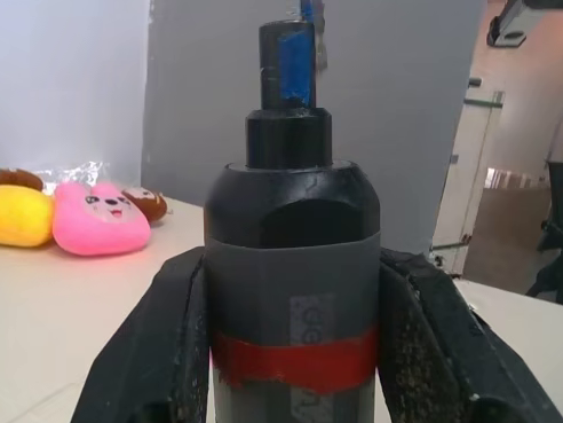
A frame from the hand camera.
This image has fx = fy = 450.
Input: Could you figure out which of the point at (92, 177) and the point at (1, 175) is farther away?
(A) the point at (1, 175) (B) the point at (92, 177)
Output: B
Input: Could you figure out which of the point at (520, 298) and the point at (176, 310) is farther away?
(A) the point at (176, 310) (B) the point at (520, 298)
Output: B
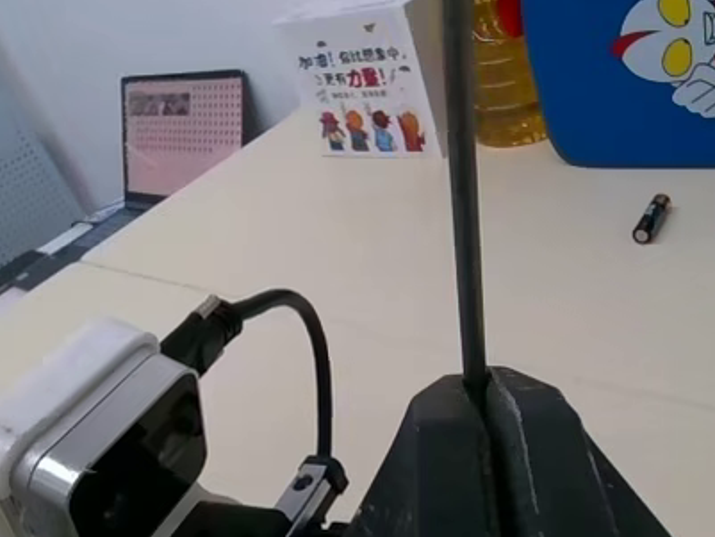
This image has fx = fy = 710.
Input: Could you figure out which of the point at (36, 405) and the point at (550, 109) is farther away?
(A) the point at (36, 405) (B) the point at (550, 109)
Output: B
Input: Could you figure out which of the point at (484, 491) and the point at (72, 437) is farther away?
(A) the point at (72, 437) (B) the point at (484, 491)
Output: A
